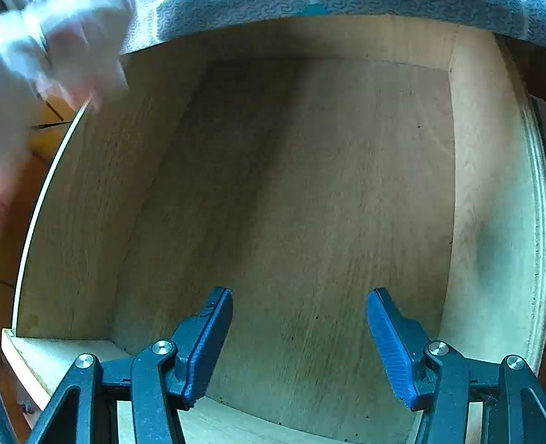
**Question:** How far off is the point at (94, 349) from whoever took this picture? A rough figure will do.
**Answer:** 0.20 meters

**Question:** How far off is the point at (164, 319) from whoever took this picture? A rough figure will do.
**Answer:** 0.22 meters

**Question:** How far off is the point at (207, 158) from whoever took this picture? A rough figure will do.
**Answer:** 0.26 meters

